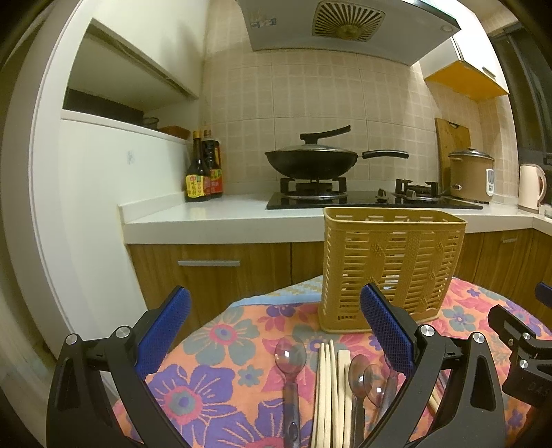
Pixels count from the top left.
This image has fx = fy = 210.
Q: Where along the depth axis is the spot at pixel x=332, y=238, counting from the camera?
A: 20.8 centimeters.
Q: Let me check the distance from the spot at pixel x=425, y=159 to the spot at pixel x=195, y=200.
A: 116.0 centimeters.
Q: The spot at pixel x=209, y=356: less than 13 centimeters from camera?
A: No.
Q: Which one's nearer, the spot at pixel x=350, y=89 or the spot at pixel x=114, y=310?
A: The spot at pixel x=114, y=310.
